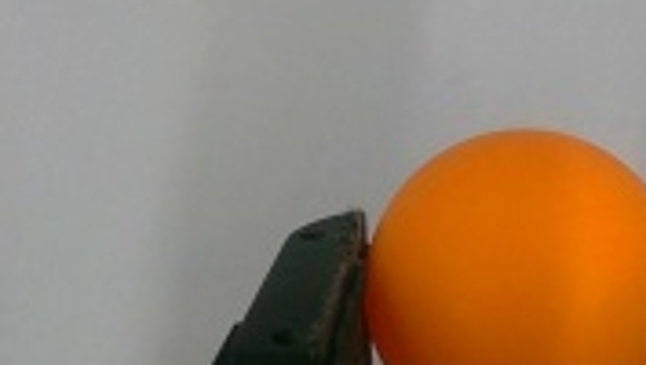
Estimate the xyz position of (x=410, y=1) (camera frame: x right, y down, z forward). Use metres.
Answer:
(0.026, -0.052, 0.231)

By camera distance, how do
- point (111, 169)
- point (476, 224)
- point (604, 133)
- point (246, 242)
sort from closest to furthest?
point (476, 224) < point (604, 133) < point (246, 242) < point (111, 169)

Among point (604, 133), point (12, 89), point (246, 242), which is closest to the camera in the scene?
point (604, 133)

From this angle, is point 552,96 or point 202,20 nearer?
point 552,96

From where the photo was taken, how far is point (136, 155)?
24.4cm

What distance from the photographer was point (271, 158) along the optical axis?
22.9cm

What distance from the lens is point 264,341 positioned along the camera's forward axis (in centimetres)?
7.1

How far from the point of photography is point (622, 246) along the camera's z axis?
78 millimetres

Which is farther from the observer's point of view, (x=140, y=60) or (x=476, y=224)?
(x=140, y=60)

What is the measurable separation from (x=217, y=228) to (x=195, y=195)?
0.013 m

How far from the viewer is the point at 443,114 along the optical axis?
0.216 m

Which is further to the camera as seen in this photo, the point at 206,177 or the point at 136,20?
the point at 136,20

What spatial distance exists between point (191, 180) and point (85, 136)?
3.9 centimetres

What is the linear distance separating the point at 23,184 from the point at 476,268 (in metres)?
0.207

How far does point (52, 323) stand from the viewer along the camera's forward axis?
0.235 meters

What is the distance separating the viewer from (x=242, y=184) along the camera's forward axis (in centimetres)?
22.9

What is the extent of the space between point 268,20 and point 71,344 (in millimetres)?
109

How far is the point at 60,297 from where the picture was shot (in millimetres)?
237

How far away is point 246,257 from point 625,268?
155 mm

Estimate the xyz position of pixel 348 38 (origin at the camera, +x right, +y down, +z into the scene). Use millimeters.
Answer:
(8, -42, 233)

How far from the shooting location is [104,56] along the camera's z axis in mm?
259

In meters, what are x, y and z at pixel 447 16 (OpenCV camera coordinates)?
(0.036, -0.047, 0.226)

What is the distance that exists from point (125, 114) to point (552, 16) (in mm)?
129
